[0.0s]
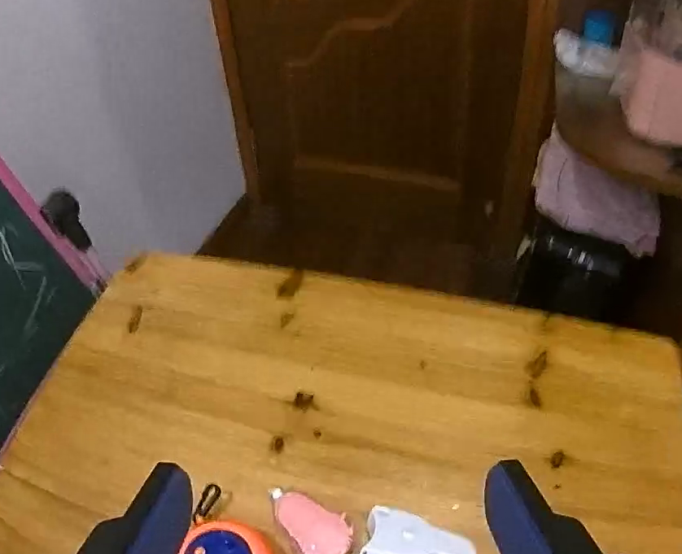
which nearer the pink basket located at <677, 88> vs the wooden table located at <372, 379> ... the wooden table
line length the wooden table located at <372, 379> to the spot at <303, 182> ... 1266 mm
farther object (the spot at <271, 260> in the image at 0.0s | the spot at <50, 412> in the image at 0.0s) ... the spot at <271, 260> in the image at 0.0s
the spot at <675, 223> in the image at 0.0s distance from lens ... 830 mm
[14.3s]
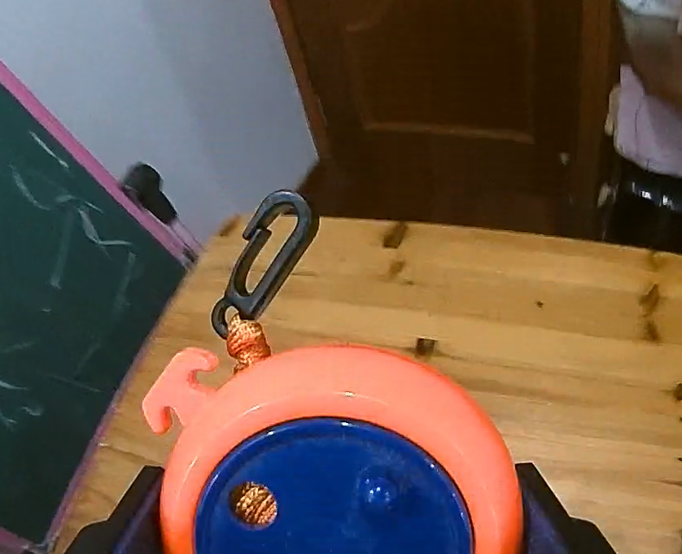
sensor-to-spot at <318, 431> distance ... 90 mm
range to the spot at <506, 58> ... 1198 mm
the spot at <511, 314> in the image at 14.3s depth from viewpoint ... 440 mm
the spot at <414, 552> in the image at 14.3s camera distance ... 88 mm
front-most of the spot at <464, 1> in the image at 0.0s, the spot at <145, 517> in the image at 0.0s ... the spot at <145, 517> in the image at 0.0s
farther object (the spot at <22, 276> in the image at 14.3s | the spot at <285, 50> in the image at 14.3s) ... the spot at <285, 50> in the image at 14.3s
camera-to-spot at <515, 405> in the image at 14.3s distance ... 381 mm
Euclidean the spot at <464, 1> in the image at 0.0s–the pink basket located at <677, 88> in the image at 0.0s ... 626 mm
